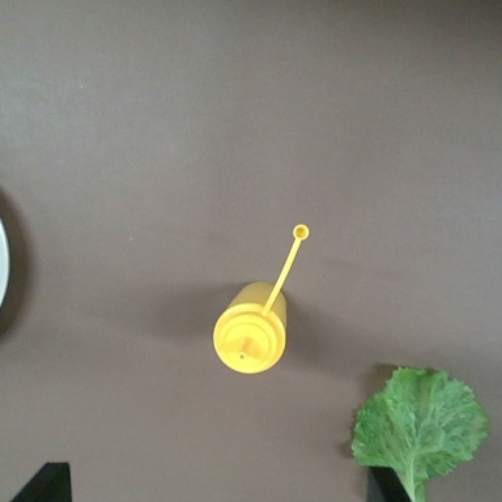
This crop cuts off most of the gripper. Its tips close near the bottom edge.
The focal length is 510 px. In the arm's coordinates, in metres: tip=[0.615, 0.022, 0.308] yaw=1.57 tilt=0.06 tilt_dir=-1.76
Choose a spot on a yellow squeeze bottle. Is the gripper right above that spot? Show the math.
Yellow squeeze bottle: at (249, 334)
Going straight down, the gripper lands at: (250, 362)
Gap right in the image ≈ -0.001 m
Gap up in the image ≈ 0.019 m
Image right, in the arm's axes = (cos(yaw), sin(yaw)) = (cos(1.57), sin(1.57)) = (0.001, 1.000)
Image up, in the arm's axes = (-sin(yaw), cos(yaw)) = (-1.000, 0.001)
Move = gap right · image right + gap up · image up = -0.001 · (0.001, 1.000) + 0.019 · (-1.000, 0.001) = (-0.019, -0.001) m
New position = tip + move = (0.615, 0.022) + (-0.019, -0.001) = (0.596, 0.021) m
Distance to move = √((-0.019)² + (-0.001)²) = 0.019 m
Lined up (within 0.02 m)? 0.019 < 0.02, so yes
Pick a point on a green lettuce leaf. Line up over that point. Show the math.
Green lettuce leaf: at (424, 425)
Going straight down, the gripper lands at: (250, 362)
Gap right in the image ≈ 0.148 m
Gap up in the image ≈ -0.092 m
Image right, in the arm's axes = (cos(yaw), sin(yaw)) = (cos(1.57), sin(1.57)) = (0.001, 1.000)
Image up, in the arm's axes = (-sin(yaw), cos(yaw)) = (-1.000, 0.001)
Move = gap right · image right + gap up · image up = 0.148 · (0.001, 1.000) + (-0.092) · (-1.000, 0.001) = (0.092, 0.148) m
New position = tip + move = (0.615, 0.022) + (0.092, 0.148) = (0.707, 0.170) m
Distance to move = √(0.092² + 0.148²) = 0.174 m
Lined up before the move (within 0.02 m)? 0.174 ≥ 0.02, so no
